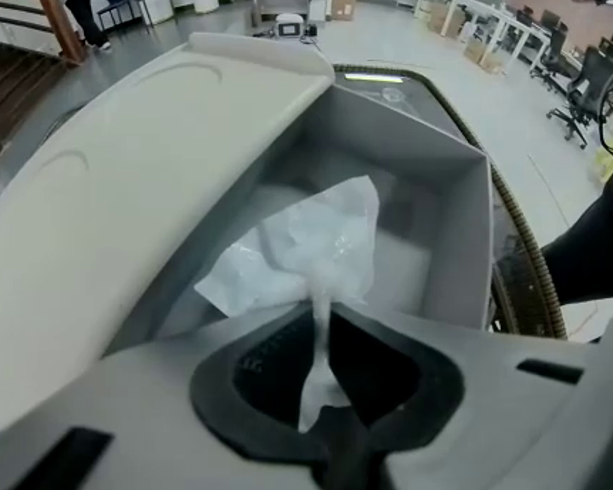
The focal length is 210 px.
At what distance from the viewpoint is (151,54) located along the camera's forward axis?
1.010m

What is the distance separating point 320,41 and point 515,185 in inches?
84.07

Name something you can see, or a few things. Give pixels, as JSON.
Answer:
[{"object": "box wall", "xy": [455, 223]}]

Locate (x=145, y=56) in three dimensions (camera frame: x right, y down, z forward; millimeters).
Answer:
(-1262, -1344, 1009)

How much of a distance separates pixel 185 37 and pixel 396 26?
2805 millimetres

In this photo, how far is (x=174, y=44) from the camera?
1.050 metres

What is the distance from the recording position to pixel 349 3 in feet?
5.545

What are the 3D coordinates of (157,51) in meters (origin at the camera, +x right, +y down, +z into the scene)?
(-1.175, -1.382, 1.023)

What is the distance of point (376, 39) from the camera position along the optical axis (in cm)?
162.5

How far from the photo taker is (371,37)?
163.9 cm

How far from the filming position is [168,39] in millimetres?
1124

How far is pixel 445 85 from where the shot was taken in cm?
129.1

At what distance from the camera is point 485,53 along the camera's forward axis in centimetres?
142.9

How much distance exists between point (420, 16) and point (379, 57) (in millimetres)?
2854
